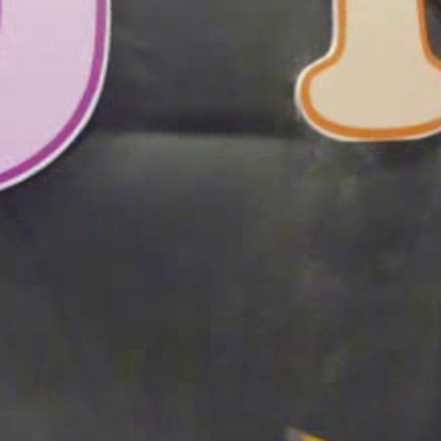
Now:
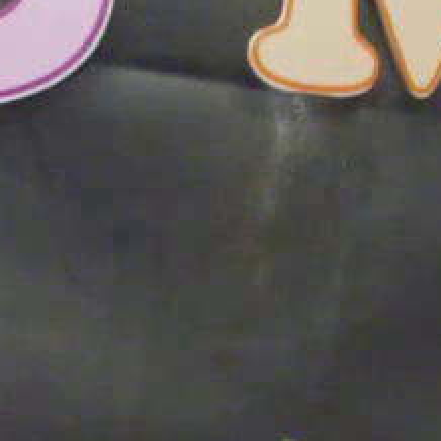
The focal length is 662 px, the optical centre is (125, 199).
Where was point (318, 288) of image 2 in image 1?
[411, 377]
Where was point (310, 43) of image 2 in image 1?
[372, 73]
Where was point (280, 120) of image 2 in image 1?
[343, 178]
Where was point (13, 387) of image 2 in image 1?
out of view
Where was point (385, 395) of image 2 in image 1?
out of view
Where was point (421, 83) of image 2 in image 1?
out of view
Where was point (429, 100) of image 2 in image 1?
out of view
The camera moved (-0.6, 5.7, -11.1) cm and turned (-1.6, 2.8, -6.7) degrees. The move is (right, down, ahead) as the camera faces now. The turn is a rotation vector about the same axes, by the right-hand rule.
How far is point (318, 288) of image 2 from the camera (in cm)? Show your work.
Match in image 1: (411, 377)
Lens distortion: too large to triangulate
Depth by eye ≈ 49.7 cm
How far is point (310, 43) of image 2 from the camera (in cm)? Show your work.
Match in image 1: (372, 73)
Lens distortion: too large to triangulate
Depth by eye ≈ 48.3 cm
